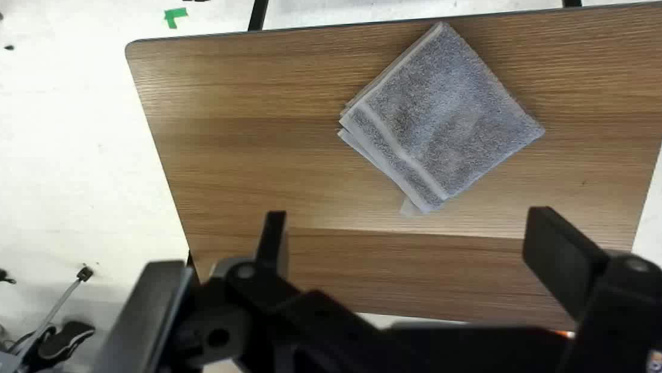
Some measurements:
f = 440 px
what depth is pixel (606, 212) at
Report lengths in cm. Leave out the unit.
54
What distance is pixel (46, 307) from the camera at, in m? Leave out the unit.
2.29
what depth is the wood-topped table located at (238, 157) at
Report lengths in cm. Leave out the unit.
62
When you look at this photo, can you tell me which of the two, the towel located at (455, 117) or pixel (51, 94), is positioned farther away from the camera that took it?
pixel (51, 94)
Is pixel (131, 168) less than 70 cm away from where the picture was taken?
nope
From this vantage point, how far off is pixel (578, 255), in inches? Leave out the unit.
5
